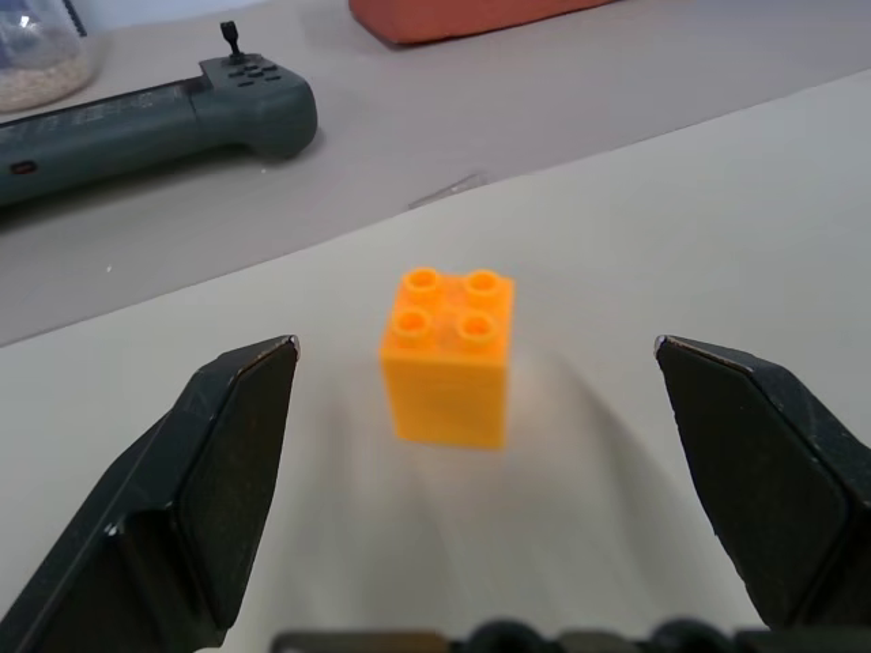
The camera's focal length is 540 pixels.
the cube, width
I need it in millimetres.
Answer: Approximately 31 mm.
I need the length of the cube. I need it in millimetres.
Answer: Approximately 45 mm.
Give me the depth of the cube. I need it in millimetres.
Answer: Approximately 127 mm.
